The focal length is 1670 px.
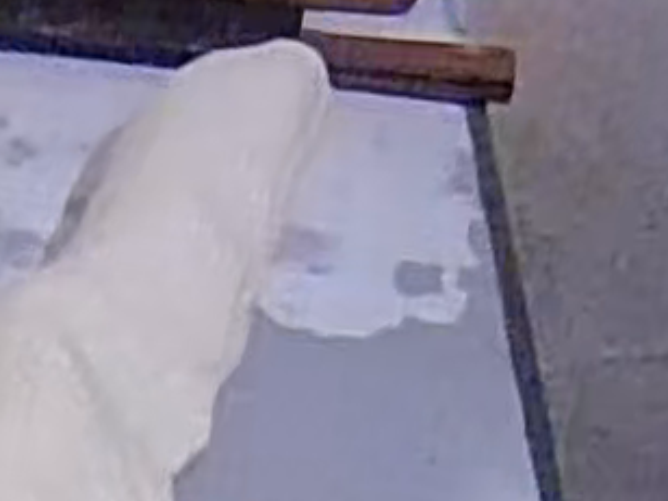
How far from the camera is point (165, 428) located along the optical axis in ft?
1.818

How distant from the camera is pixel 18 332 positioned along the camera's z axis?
52.7 cm

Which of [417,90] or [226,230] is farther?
[417,90]

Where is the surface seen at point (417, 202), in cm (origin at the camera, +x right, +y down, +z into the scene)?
(3.7, -2.1, 75.0)

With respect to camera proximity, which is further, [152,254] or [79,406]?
[152,254]

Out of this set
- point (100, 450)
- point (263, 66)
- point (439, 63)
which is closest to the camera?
point (100, 450)

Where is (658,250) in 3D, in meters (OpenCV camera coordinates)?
(0.209, 0.000, 1.089)

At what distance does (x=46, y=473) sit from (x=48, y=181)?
0.255 meters

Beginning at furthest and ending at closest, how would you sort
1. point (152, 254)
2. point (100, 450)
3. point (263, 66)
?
point (263, 66), point (152, 254), point (100, 450)

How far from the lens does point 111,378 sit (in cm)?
54.4

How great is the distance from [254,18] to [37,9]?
0.110 m

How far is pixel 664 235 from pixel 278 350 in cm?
50.3

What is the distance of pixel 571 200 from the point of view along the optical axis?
41.93 inches

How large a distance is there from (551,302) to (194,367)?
53.2 cm

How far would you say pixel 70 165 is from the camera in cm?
73.9

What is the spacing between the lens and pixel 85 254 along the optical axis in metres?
0.583

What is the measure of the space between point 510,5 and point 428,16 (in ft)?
0.481

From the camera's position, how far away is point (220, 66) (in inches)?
29.15

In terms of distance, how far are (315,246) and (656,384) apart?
18.44 inches

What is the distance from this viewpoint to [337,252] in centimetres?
70.7

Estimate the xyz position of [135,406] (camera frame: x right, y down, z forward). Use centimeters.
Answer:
(-6.5, 5.1, 54.6)

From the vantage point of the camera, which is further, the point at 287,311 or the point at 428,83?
the point at 428,83

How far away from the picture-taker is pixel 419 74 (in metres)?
0.821
